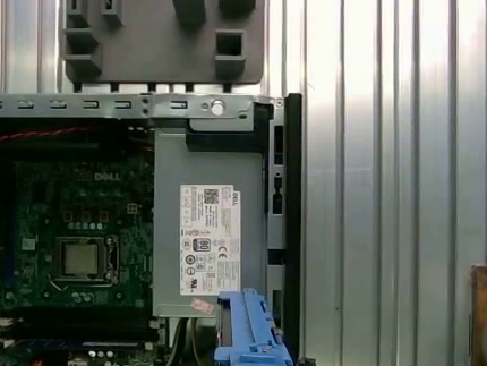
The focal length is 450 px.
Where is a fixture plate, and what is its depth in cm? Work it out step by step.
Position in the image: (162, 15)
Edge pixels: (66, 10), (265, 10)
Size in pixels = 265 − 66 = 199 px
Real size ≈ 20.3 cm
Distance from the camera = focal length × real size ÷ size in pixels = 450 × 20.3 ÷ 199 = 45.9 cm
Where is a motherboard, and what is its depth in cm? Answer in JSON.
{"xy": [54, 230], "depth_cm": 45.5}
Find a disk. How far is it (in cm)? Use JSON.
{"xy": [253, 355], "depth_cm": 13.4}
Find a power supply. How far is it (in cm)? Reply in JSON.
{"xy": [208, 239], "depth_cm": 31.4}
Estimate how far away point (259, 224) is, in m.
0.312
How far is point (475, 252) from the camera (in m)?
0.470
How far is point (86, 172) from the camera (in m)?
0.455
